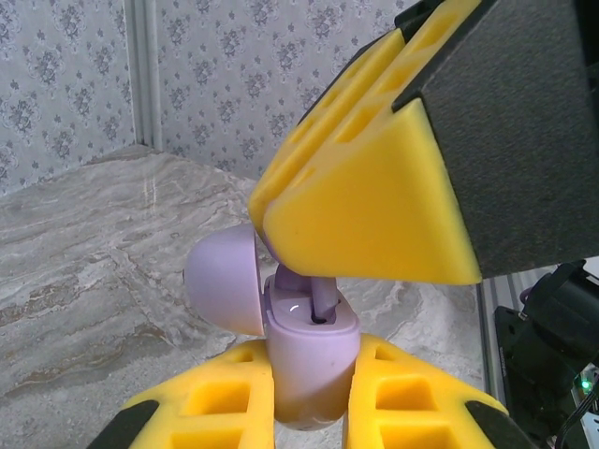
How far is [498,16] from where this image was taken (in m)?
0.051

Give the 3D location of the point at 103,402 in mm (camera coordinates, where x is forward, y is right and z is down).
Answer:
(320, -177, 157)

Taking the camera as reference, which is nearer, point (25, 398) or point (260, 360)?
point (260, 360)

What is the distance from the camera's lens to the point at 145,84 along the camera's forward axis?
2.507 feet

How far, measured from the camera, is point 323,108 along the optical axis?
0.103 meters

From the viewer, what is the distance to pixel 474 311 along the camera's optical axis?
0.503m

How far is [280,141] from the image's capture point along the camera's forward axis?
748 mm

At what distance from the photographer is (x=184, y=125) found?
80.3cm

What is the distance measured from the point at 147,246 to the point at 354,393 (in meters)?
0.496

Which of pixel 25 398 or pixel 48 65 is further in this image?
pixel 48 65

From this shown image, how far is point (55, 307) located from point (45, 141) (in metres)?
0.359

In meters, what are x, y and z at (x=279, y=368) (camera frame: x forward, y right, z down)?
(0.074, -0.005, 0.029)

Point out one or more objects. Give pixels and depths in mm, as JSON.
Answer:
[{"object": "tiny lilac stemmed earbud", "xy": [323, 301], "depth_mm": 80}, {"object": "glossy lilac plastic charging case", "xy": [308, 341], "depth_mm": 72}]

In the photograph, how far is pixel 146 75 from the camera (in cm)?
75.5

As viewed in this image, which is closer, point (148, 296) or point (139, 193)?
point (148, 296)

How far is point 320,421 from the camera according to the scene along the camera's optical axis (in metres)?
0.077

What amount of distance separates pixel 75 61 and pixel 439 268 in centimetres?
75.4

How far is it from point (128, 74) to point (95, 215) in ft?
1.168
